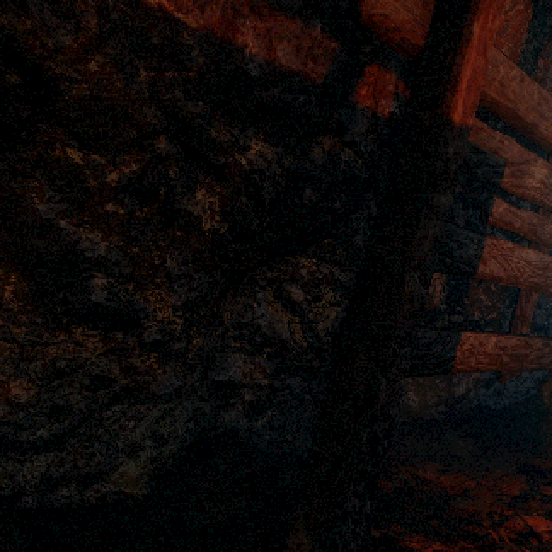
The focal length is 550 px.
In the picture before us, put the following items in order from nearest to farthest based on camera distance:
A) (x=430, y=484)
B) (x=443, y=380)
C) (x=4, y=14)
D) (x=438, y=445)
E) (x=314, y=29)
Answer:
(x=4, y=14), (x=314, y=29), (x=430, y=484), (x=438, y=445), (x=443, y=380)

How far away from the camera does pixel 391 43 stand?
2.07m

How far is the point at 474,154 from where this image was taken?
263cm

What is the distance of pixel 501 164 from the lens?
283 cm

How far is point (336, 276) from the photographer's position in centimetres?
314

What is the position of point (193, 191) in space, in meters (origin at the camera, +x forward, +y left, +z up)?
(2.30, 0.35, 0.36)

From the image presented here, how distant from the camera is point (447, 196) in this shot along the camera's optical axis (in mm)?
2170

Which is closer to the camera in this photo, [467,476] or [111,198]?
[111,198]

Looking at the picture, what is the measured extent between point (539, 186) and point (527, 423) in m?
2.62

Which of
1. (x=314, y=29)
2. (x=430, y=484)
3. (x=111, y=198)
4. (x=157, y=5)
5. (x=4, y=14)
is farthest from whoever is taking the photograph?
(x=430, y=484)

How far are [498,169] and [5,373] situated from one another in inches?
98.1

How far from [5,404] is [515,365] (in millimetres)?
2956

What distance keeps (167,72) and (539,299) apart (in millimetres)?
4293

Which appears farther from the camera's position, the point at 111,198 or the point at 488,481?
the point at 488,481

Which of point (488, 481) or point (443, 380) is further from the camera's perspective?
point (443, 380)

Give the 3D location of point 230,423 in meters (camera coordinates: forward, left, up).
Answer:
(3.11, 0.26, -0.84)

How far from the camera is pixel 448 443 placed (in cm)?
422

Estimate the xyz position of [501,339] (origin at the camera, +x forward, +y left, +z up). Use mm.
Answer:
(3305, -1335, -381)

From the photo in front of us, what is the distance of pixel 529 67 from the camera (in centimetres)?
376

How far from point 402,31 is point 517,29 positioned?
1.59 metres

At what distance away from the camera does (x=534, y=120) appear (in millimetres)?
2912

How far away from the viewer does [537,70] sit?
12.6 ft

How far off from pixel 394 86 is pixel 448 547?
7.48 ft
